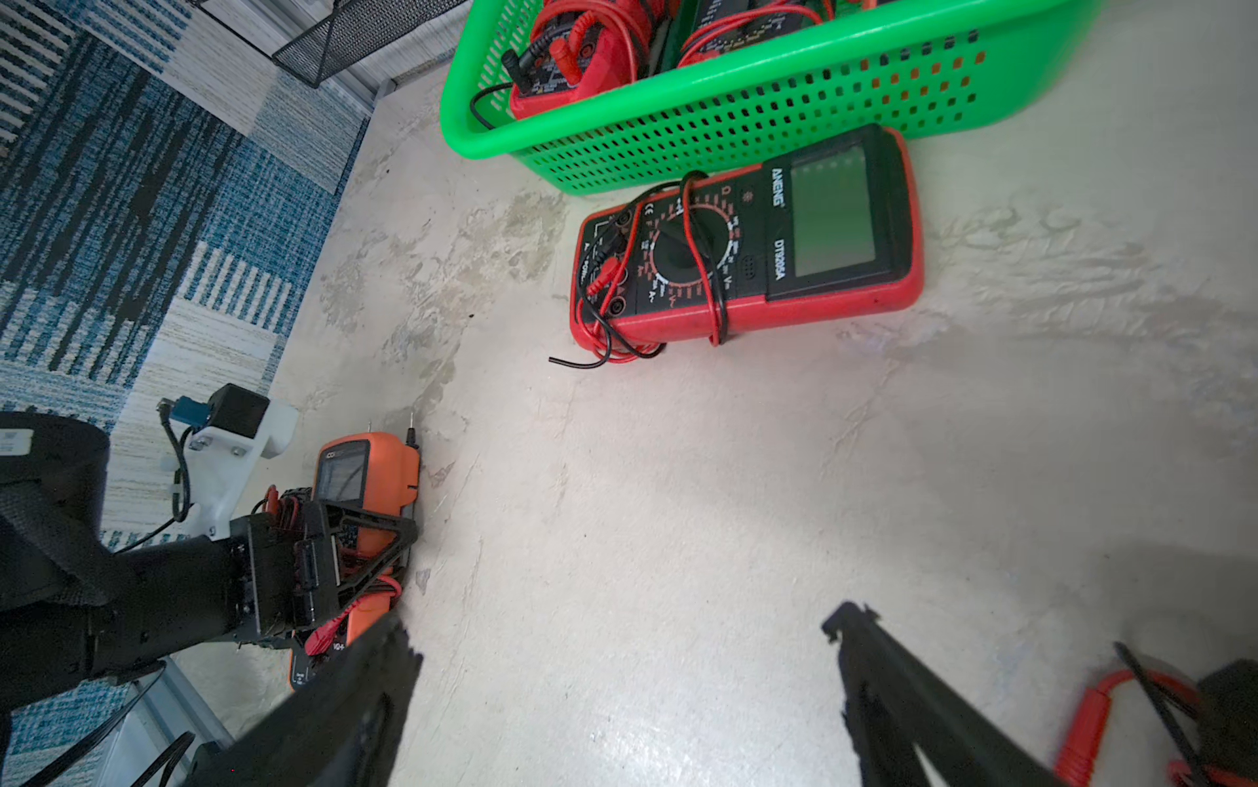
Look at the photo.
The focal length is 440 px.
1. What's your best estimate of how long the red-cased multimeter seen at 806,227 is?
Options: 18.1 centimeters | 47.6 centimeters | 11.1 centimeters | 29.3 centimeters
18.1 centimeters
2. Jaw opening for the red-cased multimeter seen at 806,227?
Options: 5.1 centimeters | 8.6 centimeters | 14.5 centimeters
8.6 centimeters
